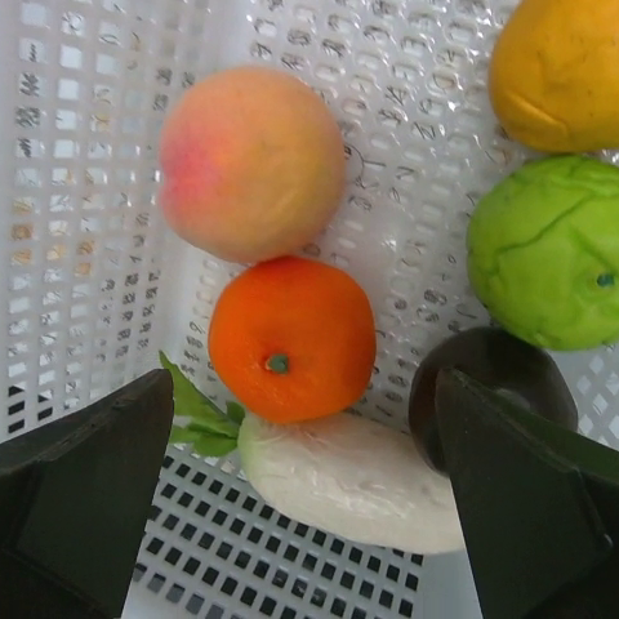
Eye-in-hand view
**Question:** In the image, should the yellow mango at 601,74 move up or down to reach the green apple at 575,244?
**Answer:** down

**Question:** Is the green apple at 575,244 to the right of the robot's fingers?
**Answer:** yep

**Question:** Does steering the gripper right carry it away from the yellow mango at 601,74?
**Answer:** nope

